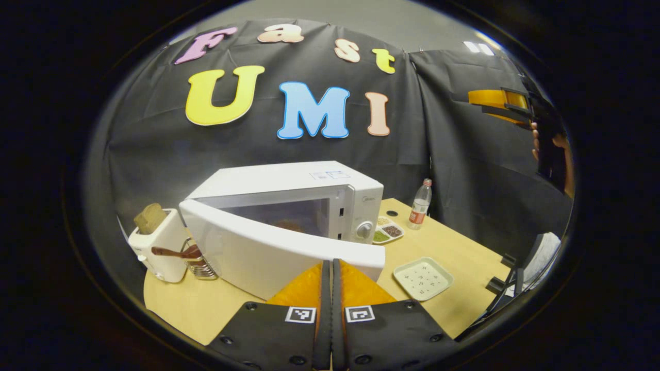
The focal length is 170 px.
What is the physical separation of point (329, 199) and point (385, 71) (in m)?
1.051

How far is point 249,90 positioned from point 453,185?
1.183 meters

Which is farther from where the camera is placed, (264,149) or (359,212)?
(264,149)

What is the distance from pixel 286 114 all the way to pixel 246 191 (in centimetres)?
50.6

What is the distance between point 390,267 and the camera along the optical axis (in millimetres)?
415

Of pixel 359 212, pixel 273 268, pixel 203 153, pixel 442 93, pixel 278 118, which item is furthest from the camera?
pixel 442 93

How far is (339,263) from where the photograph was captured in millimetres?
130

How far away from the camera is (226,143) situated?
54.3 cm

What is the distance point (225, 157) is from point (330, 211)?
506mm

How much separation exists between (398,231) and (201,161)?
2.754 feet

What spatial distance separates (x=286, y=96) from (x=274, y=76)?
0.449 feet

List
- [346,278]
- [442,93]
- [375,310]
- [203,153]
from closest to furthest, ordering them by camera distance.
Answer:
[375,310]
[346,278]
[203,153]
[442,93]

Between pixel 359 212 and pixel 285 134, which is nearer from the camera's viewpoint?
pixel 359 212

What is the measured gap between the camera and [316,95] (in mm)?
653

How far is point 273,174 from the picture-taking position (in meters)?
0.396

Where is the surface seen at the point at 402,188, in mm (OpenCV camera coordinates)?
(499, -8, 1045)

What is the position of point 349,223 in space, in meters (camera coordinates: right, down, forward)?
(0.046, 0.092, 0.379)

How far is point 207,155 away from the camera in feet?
1.673

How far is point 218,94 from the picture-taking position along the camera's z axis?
44.3cm

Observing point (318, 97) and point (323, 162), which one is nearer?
point (323, 162)

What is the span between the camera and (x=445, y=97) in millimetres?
711

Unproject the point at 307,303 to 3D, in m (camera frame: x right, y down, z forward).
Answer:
(-0.013, 0.079, 0.077)

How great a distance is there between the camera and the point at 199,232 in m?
0.203
